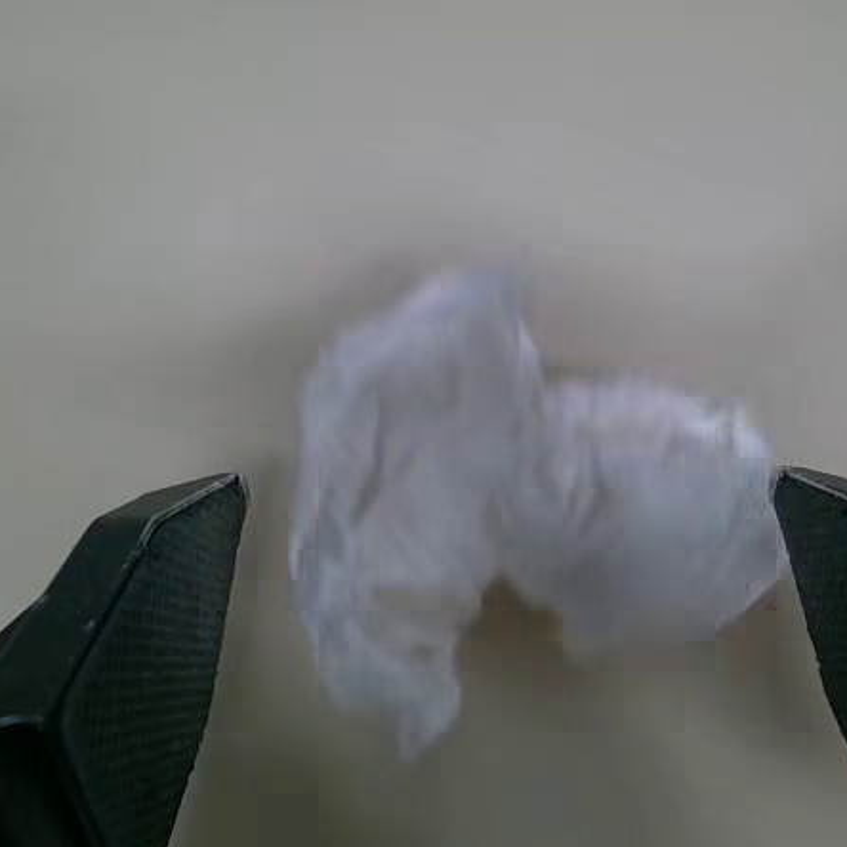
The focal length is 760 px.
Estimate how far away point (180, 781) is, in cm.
7.7
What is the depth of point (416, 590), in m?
0.090
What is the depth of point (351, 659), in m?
0.088
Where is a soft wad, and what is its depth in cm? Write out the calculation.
Position in the image: (519, 516)
Endpoints: (291, 571), (709, 399)
Size in the image = √((709 - 291)² + (571 - 399)²) = 452 px
Actual size ≈ 5.8 cm
Distance from the camera = focal length × actual size / size in the image = 760 × 5.8 / 452 = 9.8 cm
